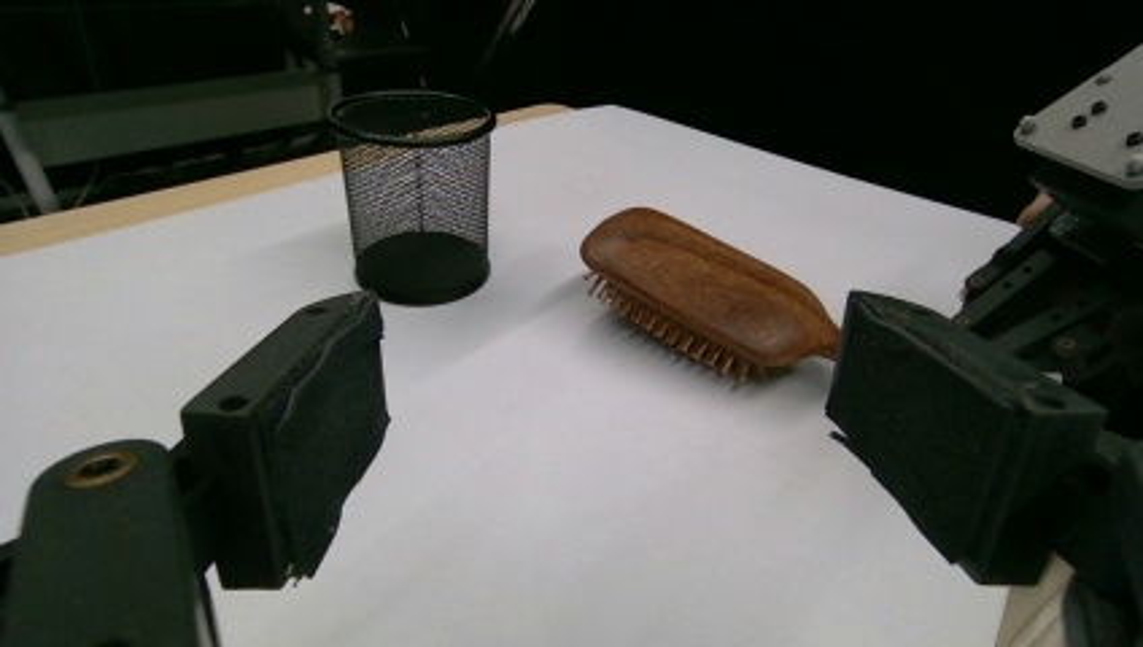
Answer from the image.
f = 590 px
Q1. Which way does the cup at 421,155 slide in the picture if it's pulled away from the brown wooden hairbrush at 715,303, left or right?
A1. left

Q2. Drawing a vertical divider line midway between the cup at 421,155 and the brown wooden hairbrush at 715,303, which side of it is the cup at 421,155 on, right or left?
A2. left

